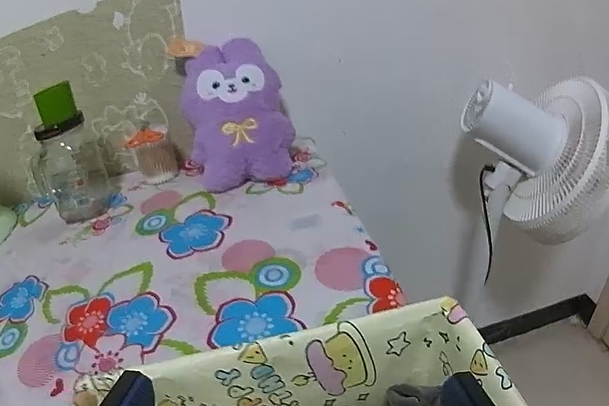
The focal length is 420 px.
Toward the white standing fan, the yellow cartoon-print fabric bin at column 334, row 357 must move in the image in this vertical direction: up.
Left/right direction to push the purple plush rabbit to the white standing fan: right.
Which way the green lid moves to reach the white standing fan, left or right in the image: right.
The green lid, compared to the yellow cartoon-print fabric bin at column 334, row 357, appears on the left side in the image.
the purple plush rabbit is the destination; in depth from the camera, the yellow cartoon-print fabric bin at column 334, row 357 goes farther
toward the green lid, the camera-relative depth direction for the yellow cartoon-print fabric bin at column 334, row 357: farther
